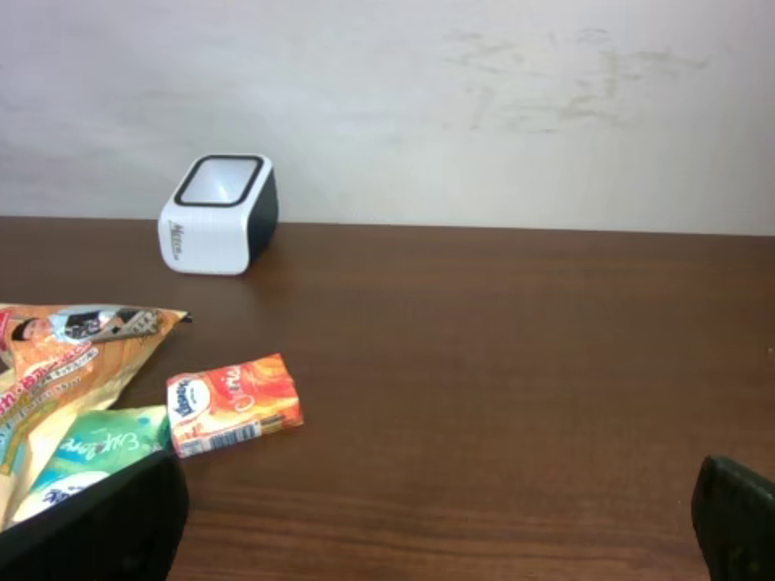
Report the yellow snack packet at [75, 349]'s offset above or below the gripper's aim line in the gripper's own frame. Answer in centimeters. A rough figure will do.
10 cm down.
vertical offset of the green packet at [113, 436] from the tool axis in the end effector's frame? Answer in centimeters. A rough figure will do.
13 cm down.
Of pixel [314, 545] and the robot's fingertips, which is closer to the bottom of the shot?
Pixel [314, 545].
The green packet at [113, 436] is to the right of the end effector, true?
No.
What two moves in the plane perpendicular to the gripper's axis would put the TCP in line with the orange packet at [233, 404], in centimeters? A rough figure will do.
13 cm to the left; 13 cm down.
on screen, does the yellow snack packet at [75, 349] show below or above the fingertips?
Above.
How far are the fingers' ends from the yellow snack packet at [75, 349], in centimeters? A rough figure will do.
~32 cm.
